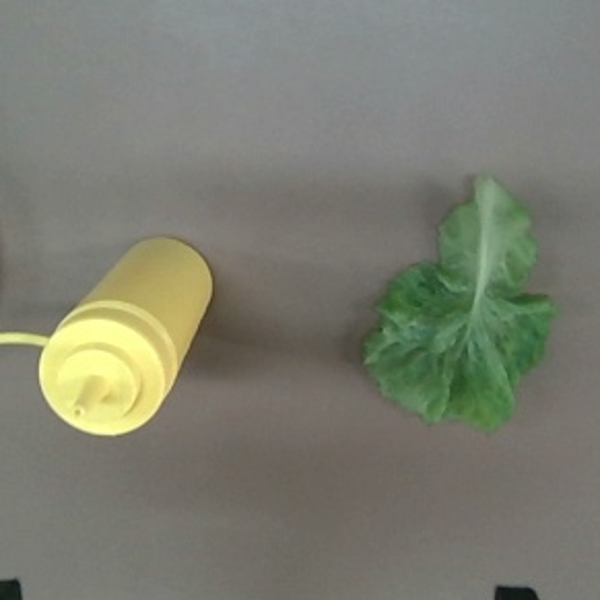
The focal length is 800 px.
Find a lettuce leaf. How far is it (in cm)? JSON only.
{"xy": [458, 337], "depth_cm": 52.4}
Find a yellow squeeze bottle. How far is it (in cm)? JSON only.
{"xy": [110, 363], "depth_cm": 37.1}
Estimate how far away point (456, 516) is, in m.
0.59
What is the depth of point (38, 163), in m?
0.52
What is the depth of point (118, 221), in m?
0.53
